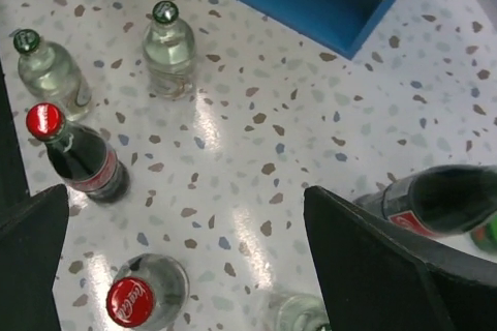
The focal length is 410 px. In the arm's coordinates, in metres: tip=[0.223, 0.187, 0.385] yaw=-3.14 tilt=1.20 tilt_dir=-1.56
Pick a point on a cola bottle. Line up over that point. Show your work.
Cola bottle: pixel (447, 200)
Where the gripper would land: (189, 258)
Error right in the image ≈ 0.205 m
Error up in the image ≈ 0.033 m
Image right, in the arm's axes = (cos(yaw), sin(yaw)) = (cos(-3.14), sin(-3.14)) = (-1.000, -0.002)
Image up, in the arm's axes = (-sin(yaw), cos(yaw)) = (0.002, -1.000)
Move = error right × image right + error up × image up = 0.205 × (-1.000, -0.002) + 0.033 × (0.002, -1.000) = (-0.205, -0.033) m
New position = tip + move = (0.223, 0.187) + (-0.205, -0.033) = (0.018, 0.154) m
Distance to move = √((-0.205)² + (-0.033)²) = 0.208 m
Lined up before moving (within 0.02 m)? 0.208 ≥ 0.02, so no
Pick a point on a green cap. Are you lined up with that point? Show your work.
Green cap: pixel (26, 39)
Where the gripper would land: (189, 258)
Error right in the image ≈ -0.164 m
Error up in the image ≈ 0.199 m
Image right, in the arm's axes = (cos(yaw), sin(yaw)) = (cos(-3.14), sin(-3.14)) = (-1.000, -0.002)
Image up, in the arm's axes = (-sin(yaw), cos(yaw)) = (0.002, -1.000)
Move = error right × image right + error up × image up = -0.164 × (-1.000, -0.002) + 0.199 × (0.002, -1.000) = (0.164, -0.199) m
New position = tip + move = (0.223, 0.187) + (0.164, -0.199) = (0.387, -0.012) m
Distance to move = √(0.164² + (-0.199)²) = 0.258 m
Lined up (within 0.02 m)? 0.258 ≥ 0.02, so no
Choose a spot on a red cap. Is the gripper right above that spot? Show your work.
Red cap: pixel (131, 300)
Where the gripper would land: (189, 258)
Error right in the image ≈ -0.031 m
Error up in the image ≈ -0.039 m
Image right, in the arm's axes = (cos(yaw), sin(yaw)) = (cos(-3.14), sin(-3.14)) = (-1.000, -0.002)
Image up, in the arm's axes = (-sin(yaw), cos(yaw)) = (0.002, -1.000)
Move = error right × image right + error up × image up = -0.031 × (-1.000, -0.002) + (-0.039) × (0.002, -1.000) = (0.031, 0.039) m
New position = tip + move = (0.223, 0.187) + (0.031, 0.039) = (0.254, 0.226) m
Distance to move = √(0.031² + 0.039²) = 0.050 m
Lined up (within 0.02 m)? 0.050 ≥ 0.02, so no
